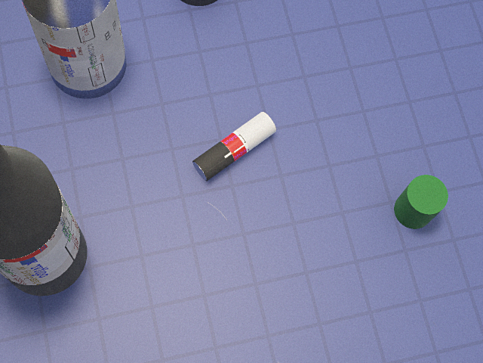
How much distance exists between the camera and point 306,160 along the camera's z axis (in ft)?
2.000

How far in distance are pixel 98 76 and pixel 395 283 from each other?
26.1 centimetres

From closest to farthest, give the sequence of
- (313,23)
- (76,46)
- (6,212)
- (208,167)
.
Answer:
(6,212) → (76,46) → (208,167) → (313,23)

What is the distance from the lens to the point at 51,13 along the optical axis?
1.626 ft

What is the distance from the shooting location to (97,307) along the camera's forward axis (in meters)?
0.567

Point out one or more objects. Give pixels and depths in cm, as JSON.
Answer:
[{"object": "cylinder", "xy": [420, 201], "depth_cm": 56.2}]

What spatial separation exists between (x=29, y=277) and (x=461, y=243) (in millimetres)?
308

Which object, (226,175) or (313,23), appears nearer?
(226,175)

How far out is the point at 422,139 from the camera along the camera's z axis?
620 millimetres

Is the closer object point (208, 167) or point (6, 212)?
point (6, 212)

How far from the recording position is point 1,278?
569 mm

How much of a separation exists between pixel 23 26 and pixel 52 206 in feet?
0.787

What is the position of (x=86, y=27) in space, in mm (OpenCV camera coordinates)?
(-99, -98, 518)

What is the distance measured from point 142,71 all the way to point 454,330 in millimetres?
301

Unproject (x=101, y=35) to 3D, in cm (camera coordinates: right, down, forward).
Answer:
(-9.3, -9.7, 53.9)

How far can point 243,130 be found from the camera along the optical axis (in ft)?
1.954

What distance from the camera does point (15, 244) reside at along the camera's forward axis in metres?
0.436

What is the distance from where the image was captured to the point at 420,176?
56.8 cm
